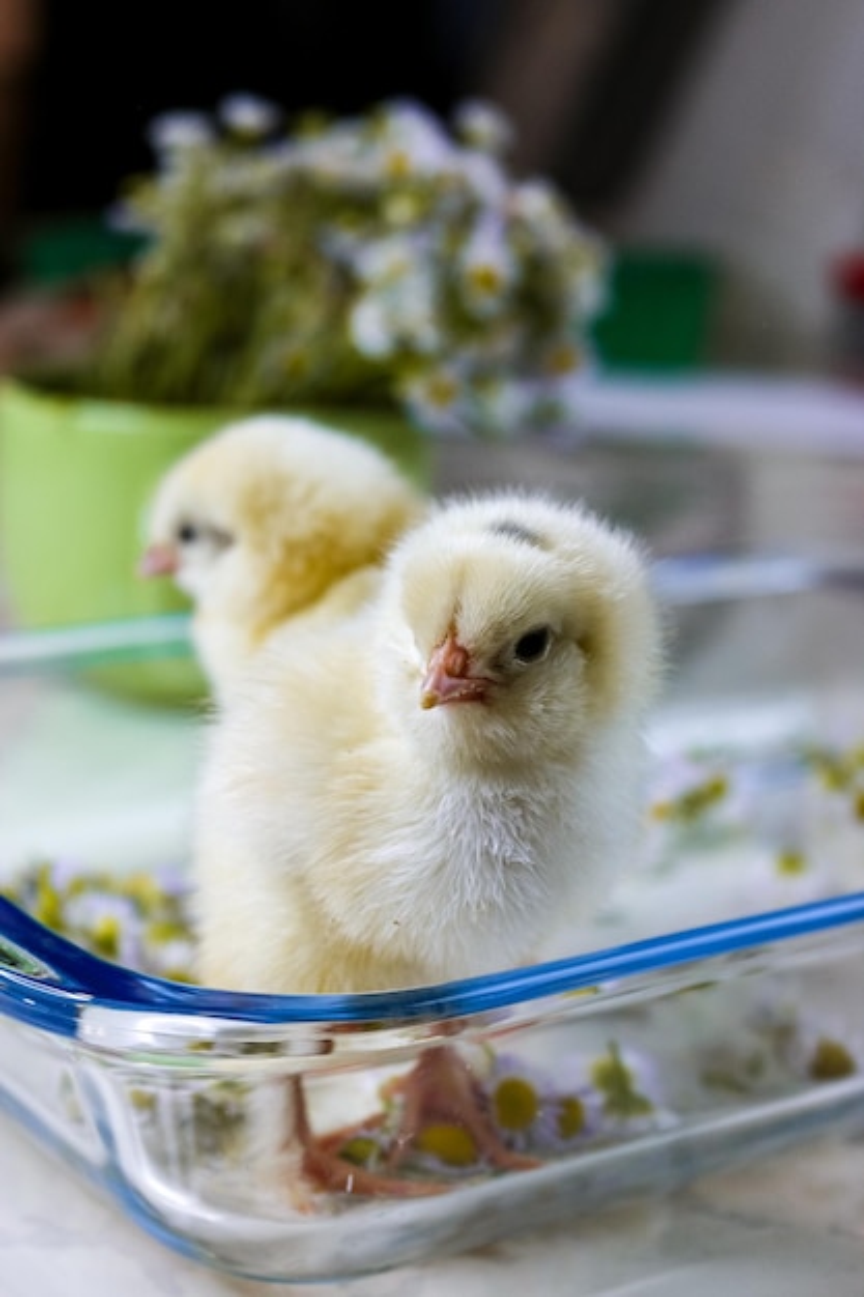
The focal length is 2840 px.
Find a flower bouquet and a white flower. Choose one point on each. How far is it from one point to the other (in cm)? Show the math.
Flower bouquet: at (349, 270), depth ≈ 81.3 cm
White flower: at (485, 268), depth ≈ 77.0 cm
Offset across the image ≈ 3.9 cm
Depth offset = 81.3 - 77.0 = 4.3 cm
Total distance = √(offset across the image² + depth offset²) = √(3.9² + 4.3²) = 5.8 cm
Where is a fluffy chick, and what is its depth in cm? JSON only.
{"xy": [432, 763], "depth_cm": 43.8}
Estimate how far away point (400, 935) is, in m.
0.445
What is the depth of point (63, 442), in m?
0.778
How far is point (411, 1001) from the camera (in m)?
0.431
